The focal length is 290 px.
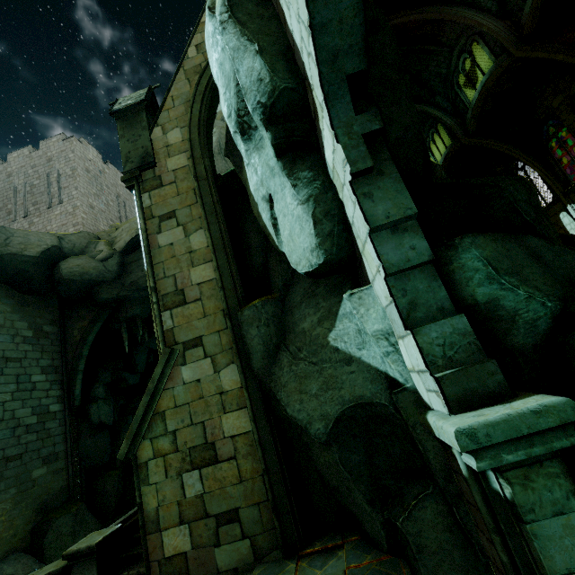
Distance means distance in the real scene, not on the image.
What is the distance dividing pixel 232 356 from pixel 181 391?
1285mm

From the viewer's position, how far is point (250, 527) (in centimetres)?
516

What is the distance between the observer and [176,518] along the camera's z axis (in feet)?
17.6

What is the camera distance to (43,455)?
15359mm

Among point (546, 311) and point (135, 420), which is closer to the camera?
point (546, 311)

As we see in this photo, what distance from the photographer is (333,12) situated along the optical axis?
298cm

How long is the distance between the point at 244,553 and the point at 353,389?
3724mm

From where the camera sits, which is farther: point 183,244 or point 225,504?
point 183,244

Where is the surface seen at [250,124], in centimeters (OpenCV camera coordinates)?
(-72, -314, 553)

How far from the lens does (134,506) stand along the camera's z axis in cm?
1833

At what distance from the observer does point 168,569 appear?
5184mm

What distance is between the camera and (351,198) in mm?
3592

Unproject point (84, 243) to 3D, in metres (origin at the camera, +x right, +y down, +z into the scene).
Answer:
(-13.33, -2.87, 18.92)

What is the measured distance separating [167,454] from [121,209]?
29.4m

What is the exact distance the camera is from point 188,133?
7672 mm

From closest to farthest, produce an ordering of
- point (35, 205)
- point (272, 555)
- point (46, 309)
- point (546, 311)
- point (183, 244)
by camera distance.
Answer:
point (546, 311), point (272, 555), point (183, 244), point (46, 309), point (35, 205)

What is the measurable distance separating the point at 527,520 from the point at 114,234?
23302 millimetres

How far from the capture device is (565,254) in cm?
381

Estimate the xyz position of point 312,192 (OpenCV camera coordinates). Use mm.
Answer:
(383, -1468, 4453)

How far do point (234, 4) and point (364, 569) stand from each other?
8539mm

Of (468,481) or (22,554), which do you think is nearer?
(468,481)

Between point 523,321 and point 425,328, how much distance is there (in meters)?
1.10

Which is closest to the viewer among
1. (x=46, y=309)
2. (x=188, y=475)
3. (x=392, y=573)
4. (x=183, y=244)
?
(x=392, y=573)
